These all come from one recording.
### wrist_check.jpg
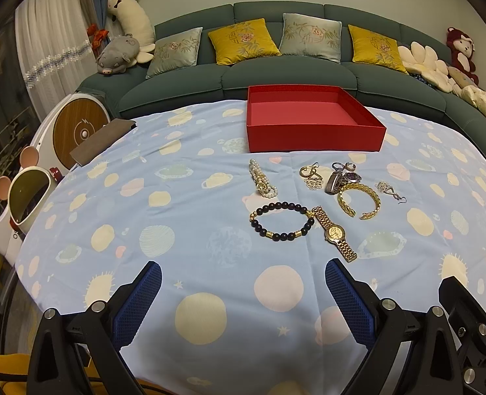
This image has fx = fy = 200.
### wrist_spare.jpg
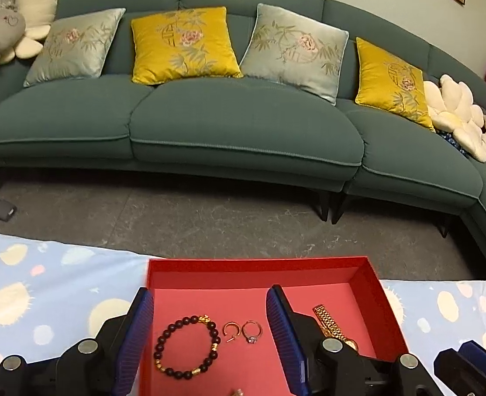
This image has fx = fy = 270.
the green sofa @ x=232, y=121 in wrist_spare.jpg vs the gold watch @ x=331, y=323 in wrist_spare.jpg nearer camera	The gold watch.
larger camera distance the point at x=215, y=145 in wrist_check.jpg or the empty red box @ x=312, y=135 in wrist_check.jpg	The point at x=215, y=145 in wrist_check.jpg.
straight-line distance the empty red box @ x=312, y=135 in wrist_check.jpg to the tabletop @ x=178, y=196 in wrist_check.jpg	221 millimetres.
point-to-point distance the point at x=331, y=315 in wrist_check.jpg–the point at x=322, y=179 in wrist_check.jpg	181 millimetres.
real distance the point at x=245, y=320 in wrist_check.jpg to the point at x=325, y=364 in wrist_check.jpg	85 millimetres.
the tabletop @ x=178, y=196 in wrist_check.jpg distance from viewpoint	280 millimetres.
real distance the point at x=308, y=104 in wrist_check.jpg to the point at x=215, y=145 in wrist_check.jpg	276 millimetres.
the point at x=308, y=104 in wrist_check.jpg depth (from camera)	459 millimetres.
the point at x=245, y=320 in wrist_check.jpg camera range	158 millimetres.
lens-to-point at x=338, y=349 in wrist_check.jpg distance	123 millimetres.
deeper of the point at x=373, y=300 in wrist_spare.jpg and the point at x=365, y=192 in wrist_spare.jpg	The point at x=365, y=192 in wrist_spare.jpg.
